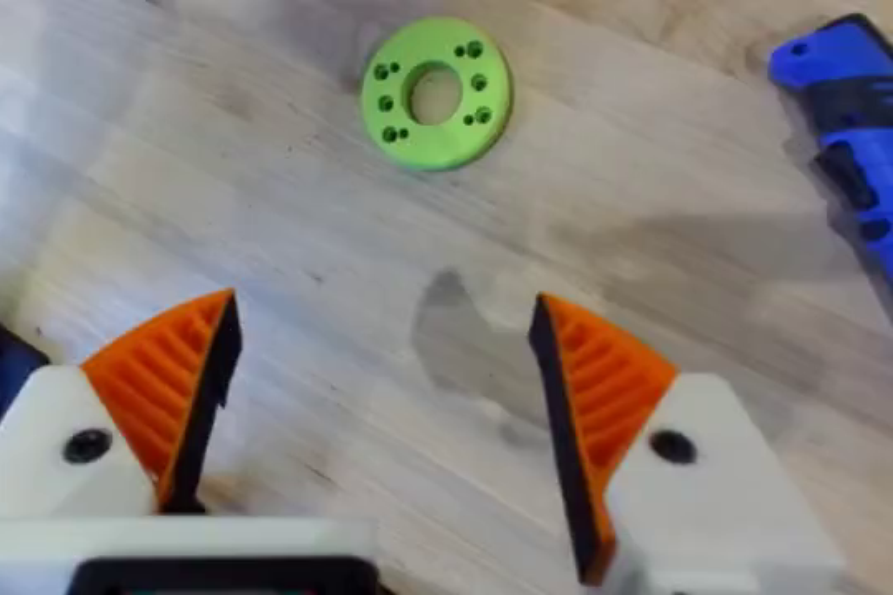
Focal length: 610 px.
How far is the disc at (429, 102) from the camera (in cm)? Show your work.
Physical size: about 8.7 cm
Edges: (384, 149), (491, 41)
Apparent size = sqrt((491 - 384)^2 + (149 - 41)^2) = 152 px
Depth = focal length * physical size / apparent size = 610 * 8.7 / 152 = 34.9 cm
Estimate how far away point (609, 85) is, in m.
0.349
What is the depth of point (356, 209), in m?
0.403
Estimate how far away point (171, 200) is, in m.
0.450
